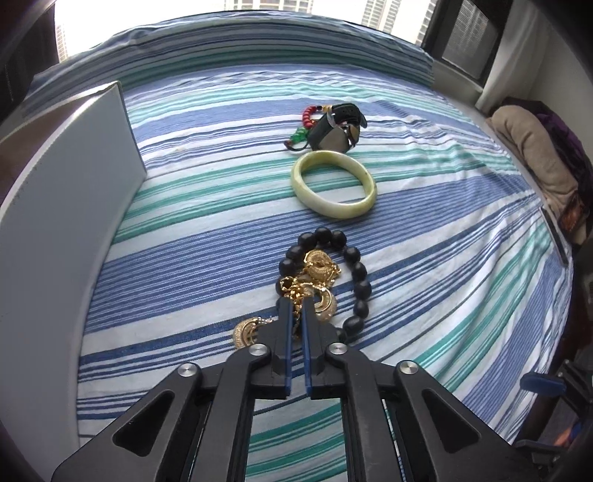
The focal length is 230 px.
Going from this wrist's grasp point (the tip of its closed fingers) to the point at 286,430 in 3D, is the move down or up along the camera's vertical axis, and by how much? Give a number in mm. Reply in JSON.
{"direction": "down", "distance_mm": 73}

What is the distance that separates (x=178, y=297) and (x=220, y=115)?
8.95 inches

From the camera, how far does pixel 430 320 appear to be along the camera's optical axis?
0.483 feet

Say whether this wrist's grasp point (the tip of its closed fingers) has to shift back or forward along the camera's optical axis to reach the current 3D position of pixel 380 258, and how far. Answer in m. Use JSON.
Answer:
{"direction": "forward", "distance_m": 0.039}

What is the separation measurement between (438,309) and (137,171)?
0.928 feet

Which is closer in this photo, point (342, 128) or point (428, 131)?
point (342, 128)

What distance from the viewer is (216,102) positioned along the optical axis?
0.863 feet

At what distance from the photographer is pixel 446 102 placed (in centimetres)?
50.4

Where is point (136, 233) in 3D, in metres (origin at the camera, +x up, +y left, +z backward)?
(0.009, 0.125, -0.149)

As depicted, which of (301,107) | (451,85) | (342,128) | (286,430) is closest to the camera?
(286,430)

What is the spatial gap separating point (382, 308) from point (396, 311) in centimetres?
1.1

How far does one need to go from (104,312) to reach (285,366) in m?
0.14

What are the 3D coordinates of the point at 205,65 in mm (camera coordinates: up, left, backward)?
(377, 187, -343)

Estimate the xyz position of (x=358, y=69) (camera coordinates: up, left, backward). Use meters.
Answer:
(0.449, -0.163, -0.442)

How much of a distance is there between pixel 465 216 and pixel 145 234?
1.069 feet

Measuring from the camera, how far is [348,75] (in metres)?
0.40

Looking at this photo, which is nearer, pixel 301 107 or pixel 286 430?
pixel 286 430

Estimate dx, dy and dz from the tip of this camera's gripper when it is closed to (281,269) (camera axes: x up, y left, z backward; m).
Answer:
(0.019, 0.008, -0.015)

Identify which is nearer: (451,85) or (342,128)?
(342,128)

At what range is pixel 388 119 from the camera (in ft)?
0.98

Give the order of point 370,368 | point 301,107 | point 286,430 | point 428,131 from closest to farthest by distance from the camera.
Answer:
point 370,368 < point 286,430 < point 301,107 < point 428,131

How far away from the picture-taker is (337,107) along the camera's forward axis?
0.520 feet

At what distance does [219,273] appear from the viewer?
14.5 centimetres

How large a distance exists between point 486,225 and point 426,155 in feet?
0.42

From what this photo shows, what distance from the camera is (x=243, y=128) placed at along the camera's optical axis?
0.761 feet

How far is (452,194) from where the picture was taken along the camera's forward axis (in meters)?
0.23

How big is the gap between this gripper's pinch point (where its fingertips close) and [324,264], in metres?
0.04
